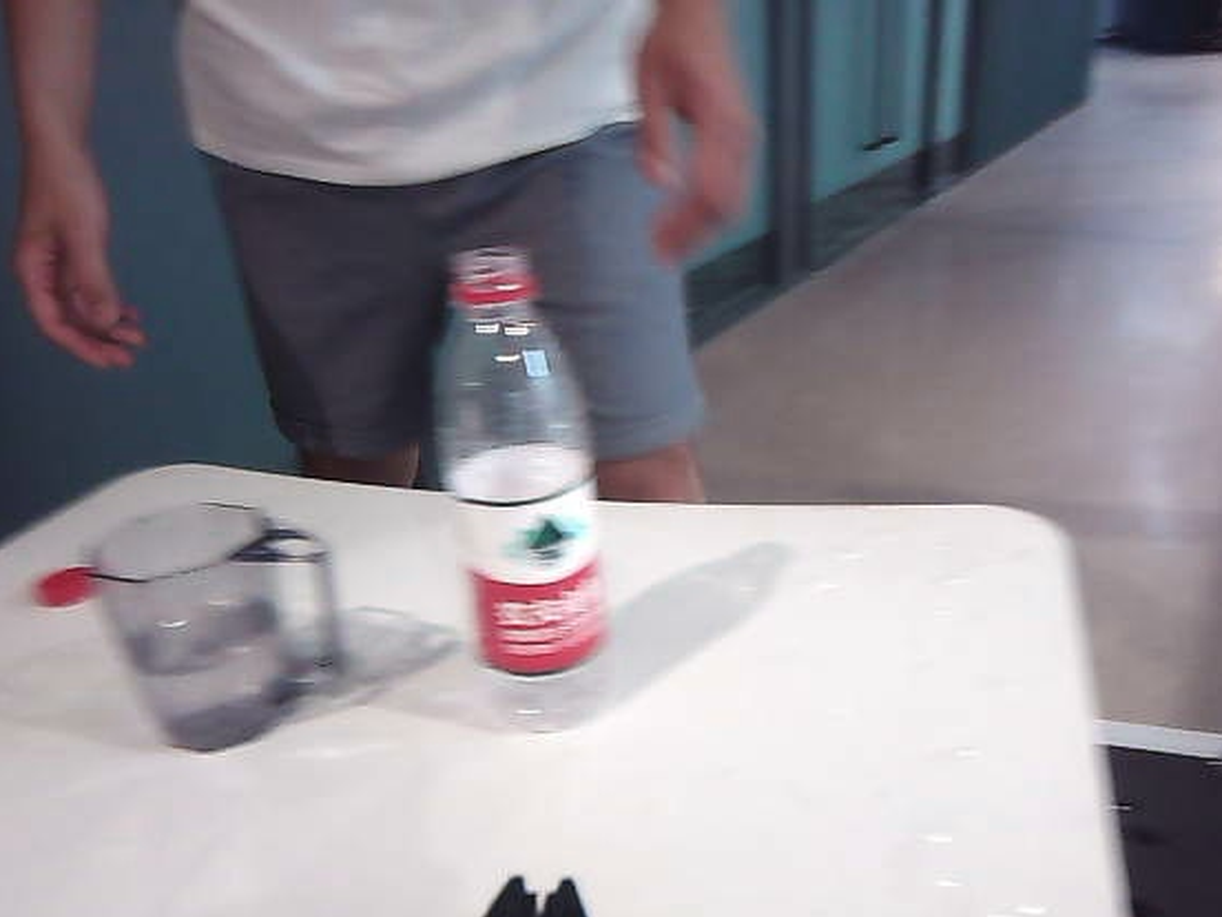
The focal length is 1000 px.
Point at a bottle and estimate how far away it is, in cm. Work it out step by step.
Pixel: (512, 430)
Edge pixels: (482, 249), (556, 726)
Apparent size = √((556 − 482)² + (726 − 249)²) = 483 px
Actual size ≈ 22.4 cm
Distance = focal length × actual size / apparent size = 1000 × 22.4 / 483 = 46.4 cm
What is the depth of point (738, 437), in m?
2.507
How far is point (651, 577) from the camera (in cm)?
62.3
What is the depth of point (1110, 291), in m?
3.276
